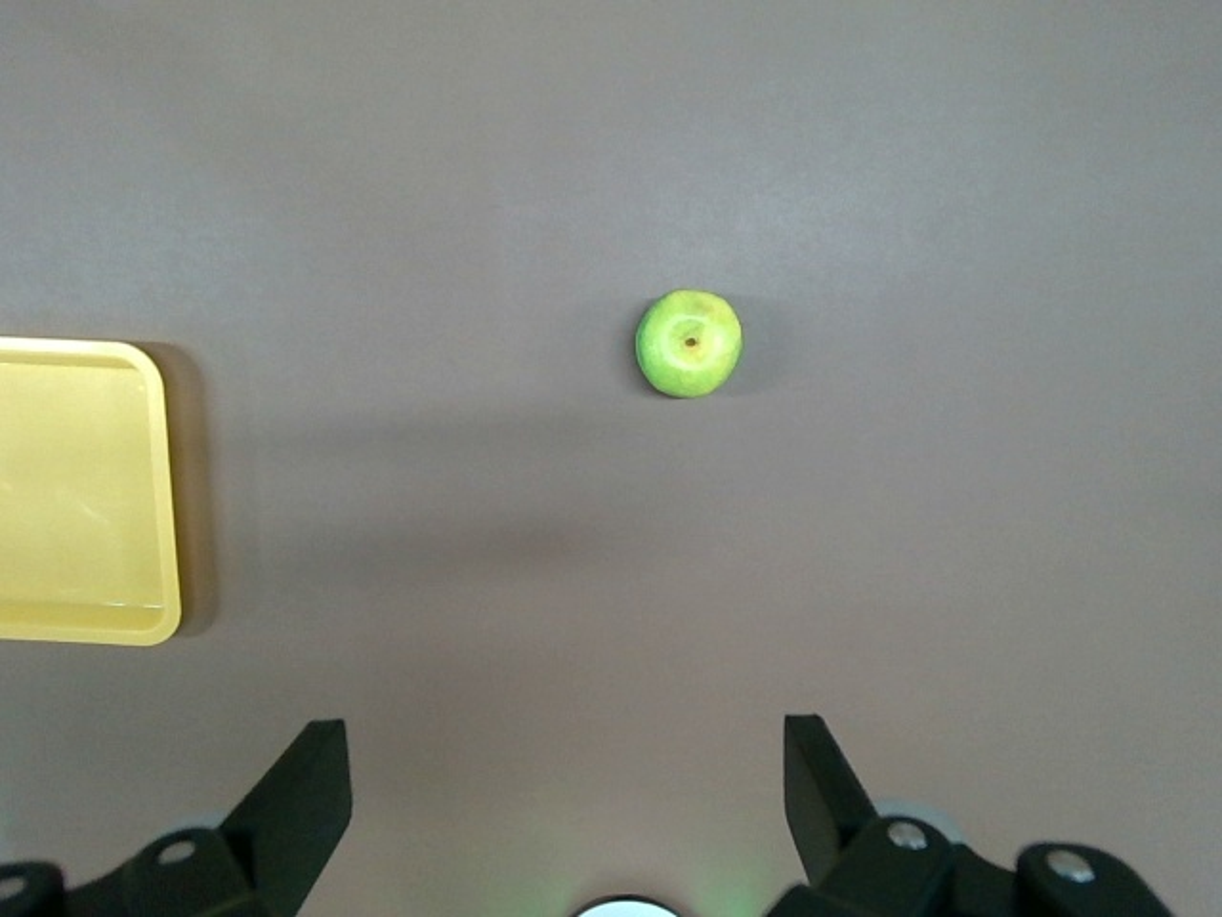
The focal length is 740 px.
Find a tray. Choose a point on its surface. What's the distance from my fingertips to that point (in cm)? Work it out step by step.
Where the fingertips would meet: pixel (567, 730), depth ≈ 16.4 cm
Tray: pixel (161, 495), depth ≈ 61.5 cm
Forward = object depth - fingertip depth = 61.5 - 16.4 = 45.1 cm
Right of the fingertips ≈ -37.1 cm
Down from the fingertips ≈ -3.1 cm
Straight-line distance = sqrt(forward^2 + right^2 + down^2) = sqrt(45.1^2 + (-37.1)^2 + (-3.1)^2) = 58.5 cm
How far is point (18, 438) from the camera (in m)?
0.629
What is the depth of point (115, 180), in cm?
59.6
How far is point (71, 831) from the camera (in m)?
0.726
